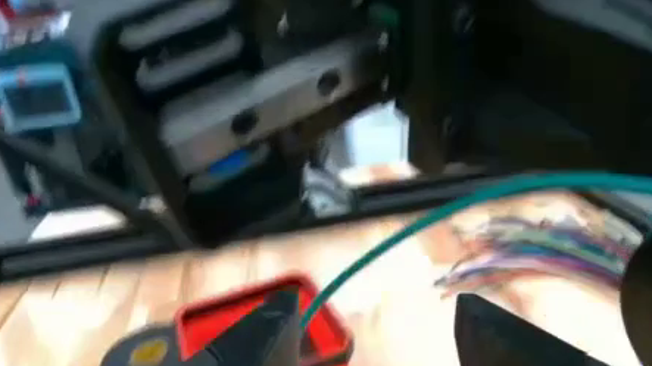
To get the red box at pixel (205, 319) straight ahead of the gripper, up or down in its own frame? down
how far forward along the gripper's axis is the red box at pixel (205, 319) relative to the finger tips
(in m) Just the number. 0.24
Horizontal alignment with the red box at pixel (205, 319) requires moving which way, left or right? left
